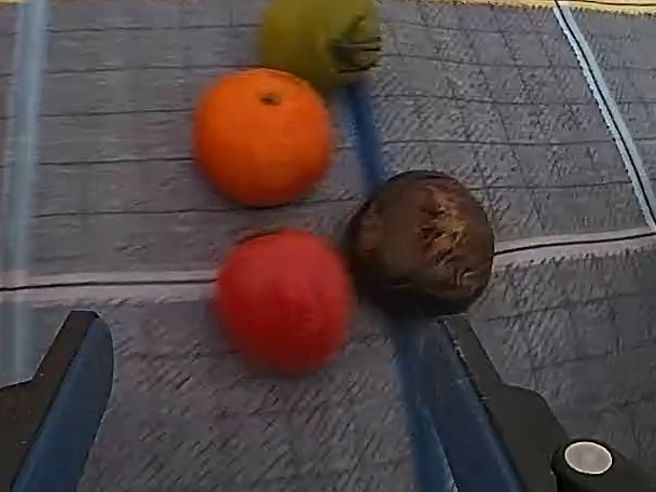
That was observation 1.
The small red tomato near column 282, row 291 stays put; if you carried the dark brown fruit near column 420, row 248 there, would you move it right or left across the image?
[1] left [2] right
1
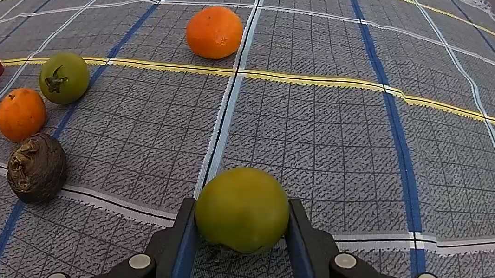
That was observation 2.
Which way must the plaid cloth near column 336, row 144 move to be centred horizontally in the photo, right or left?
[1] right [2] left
2
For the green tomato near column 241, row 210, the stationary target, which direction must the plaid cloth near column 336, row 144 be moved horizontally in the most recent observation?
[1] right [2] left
2
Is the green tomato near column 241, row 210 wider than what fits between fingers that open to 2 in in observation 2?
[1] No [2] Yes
1
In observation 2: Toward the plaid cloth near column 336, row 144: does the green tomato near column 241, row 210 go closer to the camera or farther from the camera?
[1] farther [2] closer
1
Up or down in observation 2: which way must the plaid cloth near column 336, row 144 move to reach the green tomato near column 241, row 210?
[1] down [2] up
1
